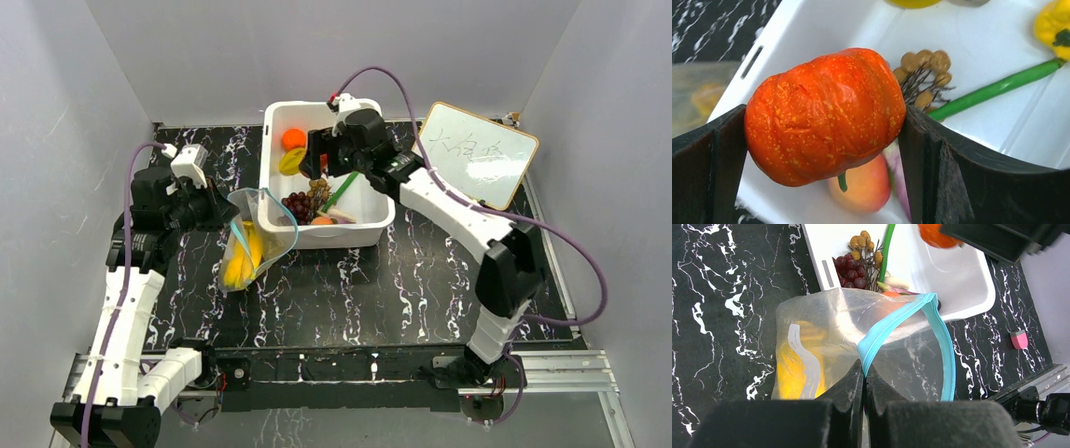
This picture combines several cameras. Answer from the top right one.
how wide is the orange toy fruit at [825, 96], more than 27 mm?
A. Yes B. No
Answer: A.
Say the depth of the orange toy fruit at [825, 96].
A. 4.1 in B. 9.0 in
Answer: A.
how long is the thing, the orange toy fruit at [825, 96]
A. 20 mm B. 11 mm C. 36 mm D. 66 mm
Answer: D.
